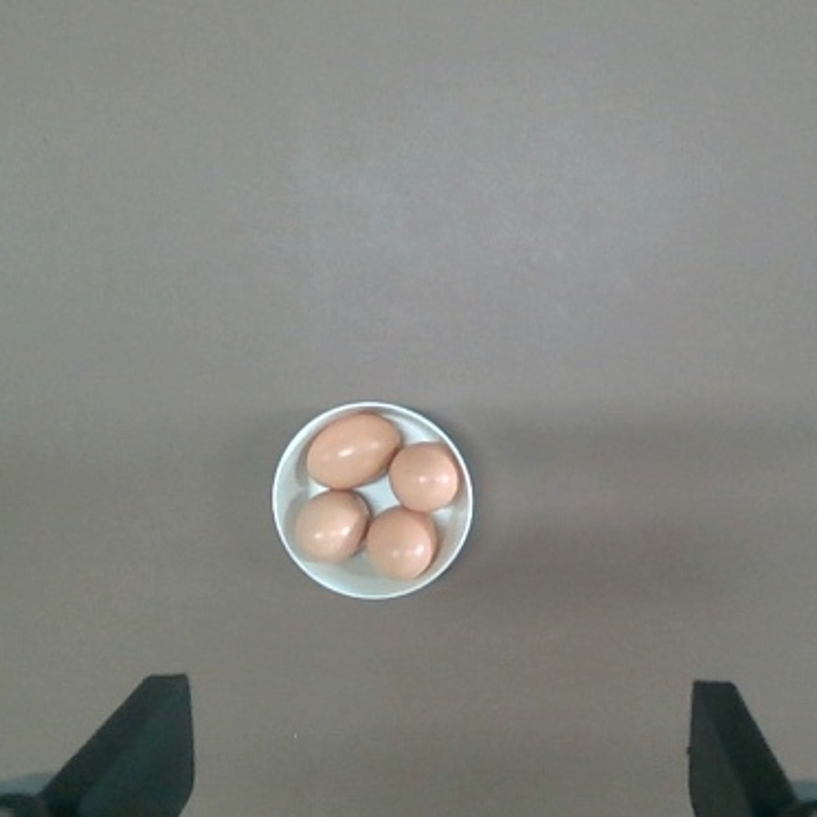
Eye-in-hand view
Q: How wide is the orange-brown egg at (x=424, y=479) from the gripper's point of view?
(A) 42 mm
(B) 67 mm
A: A
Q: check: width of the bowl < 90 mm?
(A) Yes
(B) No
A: B
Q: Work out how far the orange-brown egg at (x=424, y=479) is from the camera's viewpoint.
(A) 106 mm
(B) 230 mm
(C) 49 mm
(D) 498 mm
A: D
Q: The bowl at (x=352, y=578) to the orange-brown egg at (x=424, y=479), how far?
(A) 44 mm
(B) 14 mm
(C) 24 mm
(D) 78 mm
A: D
